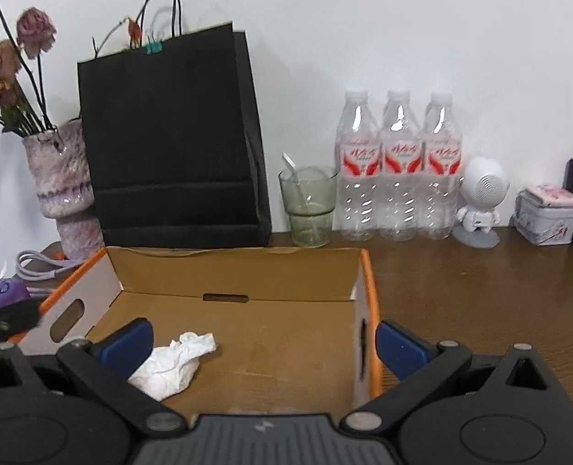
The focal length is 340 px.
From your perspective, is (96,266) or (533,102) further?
(533,102)

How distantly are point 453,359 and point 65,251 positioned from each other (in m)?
0.628

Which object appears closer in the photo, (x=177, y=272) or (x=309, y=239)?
(x=177, y=272)

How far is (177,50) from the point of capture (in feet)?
1.221

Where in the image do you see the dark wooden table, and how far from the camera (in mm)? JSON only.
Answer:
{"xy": [470, 278], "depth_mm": 406}

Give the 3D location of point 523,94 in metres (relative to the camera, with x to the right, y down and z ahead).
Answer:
(0.394, -0.228, 0.428)

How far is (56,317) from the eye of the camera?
0.989 ft

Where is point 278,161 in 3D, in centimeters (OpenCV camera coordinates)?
(-1.2, -11.2, 53.1)

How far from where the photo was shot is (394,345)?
0.115m

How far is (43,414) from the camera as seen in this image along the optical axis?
1.80 inches

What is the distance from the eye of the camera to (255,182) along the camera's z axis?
0.440m

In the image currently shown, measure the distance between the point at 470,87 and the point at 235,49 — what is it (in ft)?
1.173

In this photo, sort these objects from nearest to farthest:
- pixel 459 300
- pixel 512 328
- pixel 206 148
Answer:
pixel 512 328, pixel 459 300, pixel 206 148

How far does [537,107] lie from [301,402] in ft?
1.880

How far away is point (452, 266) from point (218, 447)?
0.459m

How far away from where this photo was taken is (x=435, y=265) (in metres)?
0.442

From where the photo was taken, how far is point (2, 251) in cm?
69.1

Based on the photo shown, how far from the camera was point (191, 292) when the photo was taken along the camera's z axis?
41.3 centimetres
